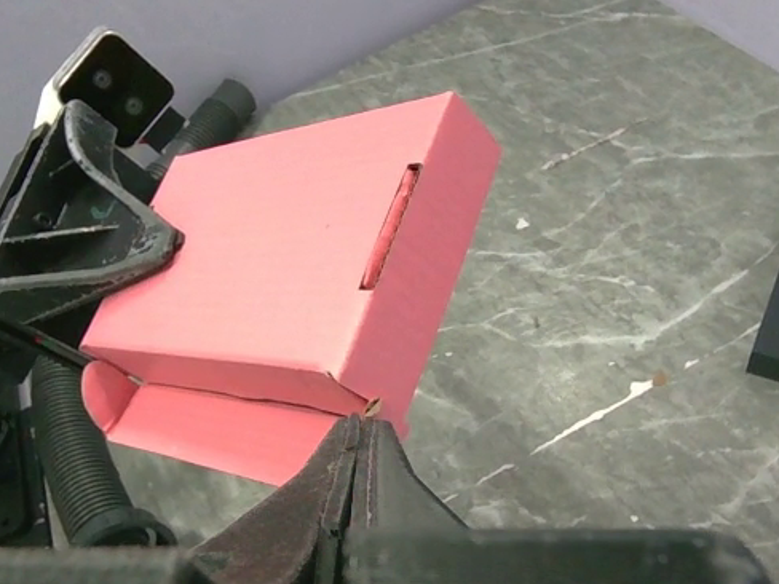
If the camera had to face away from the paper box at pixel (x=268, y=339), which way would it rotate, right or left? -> Right.
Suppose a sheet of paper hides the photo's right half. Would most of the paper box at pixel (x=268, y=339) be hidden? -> No.
